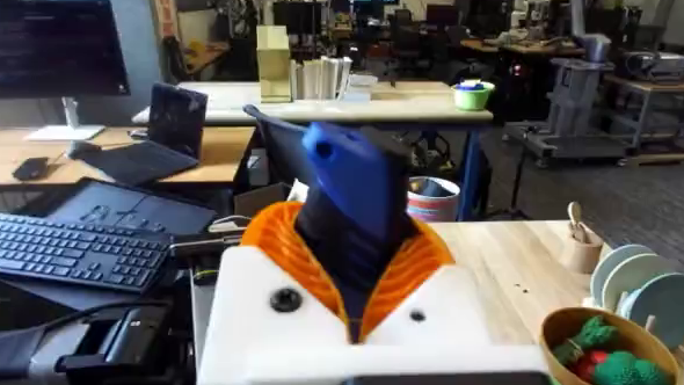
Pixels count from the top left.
Seen from the camera, of the spot at pixel (x=650, y=109) and the spot at pixel (x=402, y=73) the further one is the spot at pixel (x=402, y=73).
The photo places the spot at pixel (x=303, y=30) at a depth of 489 centimeters.
The spot at pixel (x=241, y=9) has a depth from the camera of 521 centimeters.
Looking through the camera, the spot at pixel (x=671, y=106) is about 409 centimeters away.
Looking through the camera, the spot at pixel (x=672, y=46) is about 490 centimeters away.
Along the camera's viewing axis, the spot at pixel (x=594, y=0) is 415 centimeters out.
As the crow flies, the spot at pixel (x=671, y=106) to the spot at pixel (x=303, y=30) is 391 centimeters.
The real-world distance between the spot at pixel (x=241, y=9) and the spot at pixel (x=594, y=0) is approximately 391 centimeters.
